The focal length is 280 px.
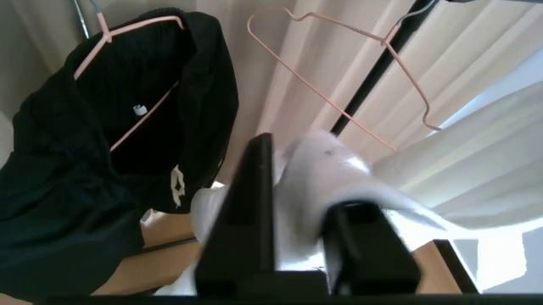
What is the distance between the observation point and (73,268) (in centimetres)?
39.9

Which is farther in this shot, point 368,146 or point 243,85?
point 368,146

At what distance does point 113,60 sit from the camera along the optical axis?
0.325 meters

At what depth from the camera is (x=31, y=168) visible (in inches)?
11.60

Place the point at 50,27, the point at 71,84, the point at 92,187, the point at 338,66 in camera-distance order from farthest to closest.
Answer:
the point at 338,66
the point at 50,27
the point at 92,187
the point at 71,84

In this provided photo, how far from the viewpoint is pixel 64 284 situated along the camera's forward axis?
1.391 feet

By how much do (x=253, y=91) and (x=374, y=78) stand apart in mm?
411

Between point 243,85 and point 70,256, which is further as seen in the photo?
point 243,85

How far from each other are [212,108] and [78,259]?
0.331 metres

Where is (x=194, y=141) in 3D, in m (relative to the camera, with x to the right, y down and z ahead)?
(-0.139, -0.016, 0.529)

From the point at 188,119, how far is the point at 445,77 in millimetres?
1012

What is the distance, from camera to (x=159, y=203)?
545 mm

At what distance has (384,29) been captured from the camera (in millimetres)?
735

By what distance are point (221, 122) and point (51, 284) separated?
15.37 inches

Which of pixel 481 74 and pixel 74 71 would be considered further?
pixel 481 74

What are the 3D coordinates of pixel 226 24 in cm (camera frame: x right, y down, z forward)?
(-8.7, -26.9, 59.5)

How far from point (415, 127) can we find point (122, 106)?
134.2cm

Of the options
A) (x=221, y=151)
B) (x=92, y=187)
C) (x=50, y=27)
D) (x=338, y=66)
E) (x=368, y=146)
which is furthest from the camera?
(x=368, y=146)

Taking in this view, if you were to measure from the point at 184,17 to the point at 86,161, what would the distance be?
22.9 cm

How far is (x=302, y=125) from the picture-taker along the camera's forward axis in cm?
104.0

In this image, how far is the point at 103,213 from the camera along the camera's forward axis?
14.18 inches

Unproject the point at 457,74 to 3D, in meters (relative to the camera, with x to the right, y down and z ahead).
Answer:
(0.716, -0.284, 1.043)

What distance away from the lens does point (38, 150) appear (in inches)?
11.53
